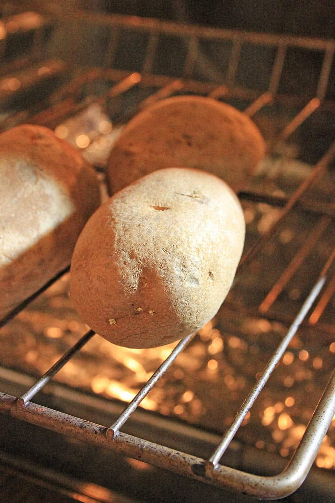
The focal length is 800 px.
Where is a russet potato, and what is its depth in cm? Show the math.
Location: (157, 258)
Endpoints: (94, 329), (224, 183)
Size in pixels = √((224 − 94)² + (329 − 183)²) = 195 px
Physical size ≈ 8.8 cm
Distance from the camera = focal length × physical size ÷ size in pixels = 800 × 8.8 ÷ 195 = 36.1 cm
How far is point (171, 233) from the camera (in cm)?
36.0
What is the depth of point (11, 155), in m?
0.41
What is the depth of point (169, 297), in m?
0.35
